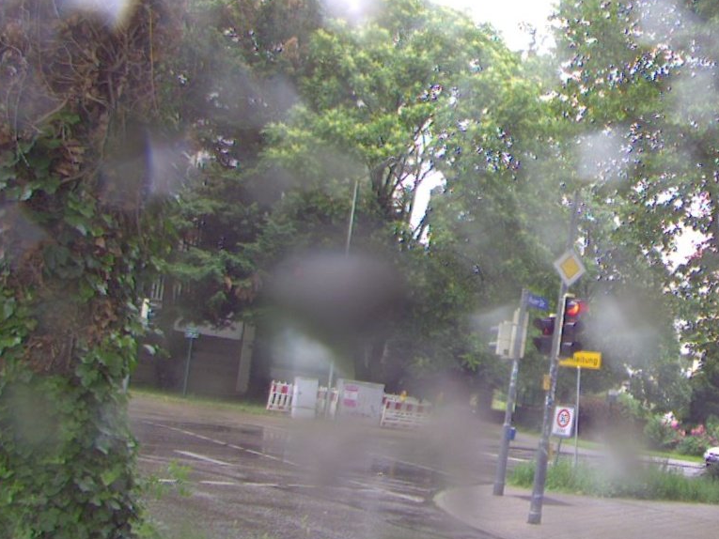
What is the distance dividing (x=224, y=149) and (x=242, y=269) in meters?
5.58

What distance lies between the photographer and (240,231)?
35291 mm

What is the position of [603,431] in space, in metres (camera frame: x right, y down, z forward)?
(14.24, 9.06, 52.60)

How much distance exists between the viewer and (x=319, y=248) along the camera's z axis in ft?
115

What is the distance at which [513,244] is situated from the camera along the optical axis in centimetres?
3519

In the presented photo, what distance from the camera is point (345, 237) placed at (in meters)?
35.9

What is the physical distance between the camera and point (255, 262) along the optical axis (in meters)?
34.3

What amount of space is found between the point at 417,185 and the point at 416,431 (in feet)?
31.1

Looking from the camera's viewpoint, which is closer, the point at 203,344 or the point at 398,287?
the point at 398,287

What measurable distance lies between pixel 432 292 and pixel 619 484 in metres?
19.3

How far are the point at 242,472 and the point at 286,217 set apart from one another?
2095 cm

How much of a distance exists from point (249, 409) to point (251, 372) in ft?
53.4

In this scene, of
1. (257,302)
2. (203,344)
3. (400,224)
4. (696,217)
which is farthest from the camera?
(203,344)

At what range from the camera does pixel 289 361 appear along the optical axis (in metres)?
48.9

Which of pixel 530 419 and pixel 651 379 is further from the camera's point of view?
pixel 651 379

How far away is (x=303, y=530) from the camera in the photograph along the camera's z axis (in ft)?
31.7

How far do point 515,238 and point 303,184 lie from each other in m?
8.41

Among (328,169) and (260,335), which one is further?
(260,335)

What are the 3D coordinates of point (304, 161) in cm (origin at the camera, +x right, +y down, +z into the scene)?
(-172, -349, 3381)

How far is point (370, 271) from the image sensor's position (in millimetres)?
35551

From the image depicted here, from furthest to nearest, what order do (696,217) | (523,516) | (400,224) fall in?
(400,224)
(696,217)
(523,516)

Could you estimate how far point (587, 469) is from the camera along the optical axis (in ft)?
58.3

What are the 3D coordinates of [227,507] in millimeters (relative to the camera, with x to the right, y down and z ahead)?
(-1421, 2519, 10435)
